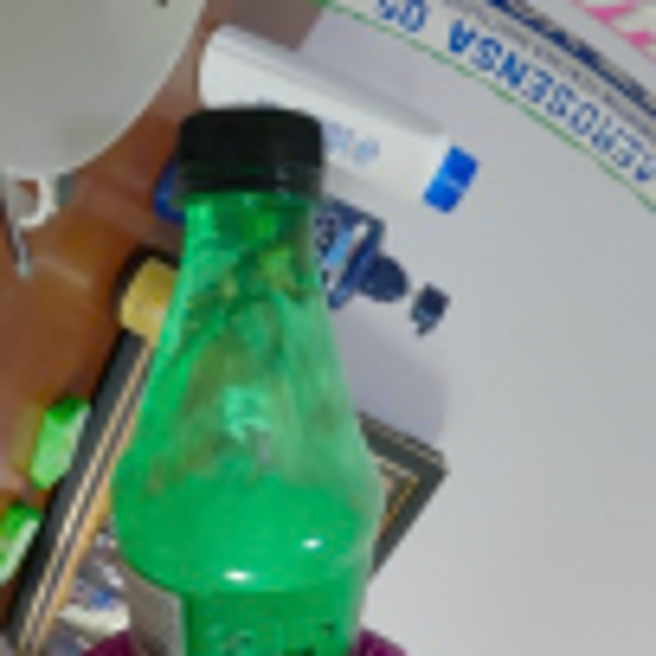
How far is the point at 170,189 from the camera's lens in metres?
0.423

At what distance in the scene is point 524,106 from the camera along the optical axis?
1.038 ft

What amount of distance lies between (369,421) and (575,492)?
273 millimetres

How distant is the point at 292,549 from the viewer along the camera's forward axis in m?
0.087

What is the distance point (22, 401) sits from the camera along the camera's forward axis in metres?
0.371

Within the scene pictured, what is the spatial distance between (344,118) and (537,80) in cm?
13.6

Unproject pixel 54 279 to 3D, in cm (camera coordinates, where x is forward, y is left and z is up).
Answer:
(33.7, 17.6, 3.6)

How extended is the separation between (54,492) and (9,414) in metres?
0.217

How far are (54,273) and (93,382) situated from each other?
204 millimetres

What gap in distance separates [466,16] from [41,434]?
0.450m

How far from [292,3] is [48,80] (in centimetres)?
42.4

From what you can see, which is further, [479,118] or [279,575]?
[479,118]

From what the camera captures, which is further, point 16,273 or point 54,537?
point 54,537

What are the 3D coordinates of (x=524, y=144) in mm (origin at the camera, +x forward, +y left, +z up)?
(565, -217, 203)

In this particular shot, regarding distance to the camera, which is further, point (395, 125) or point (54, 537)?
point (54, 537)

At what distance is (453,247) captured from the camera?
58.4cm

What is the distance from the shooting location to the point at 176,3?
14.2 cm

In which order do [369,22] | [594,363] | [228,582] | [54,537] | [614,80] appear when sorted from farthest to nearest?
[594,363], [54,537], [369,22], [614,80], [228,582]

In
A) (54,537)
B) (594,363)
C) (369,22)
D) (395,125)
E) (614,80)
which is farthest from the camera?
(594,363)

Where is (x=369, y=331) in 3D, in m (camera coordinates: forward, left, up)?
(0.598, -0.045, -0.002)

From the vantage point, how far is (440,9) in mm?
288

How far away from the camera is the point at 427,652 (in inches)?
25.21

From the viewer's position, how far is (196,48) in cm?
35.1
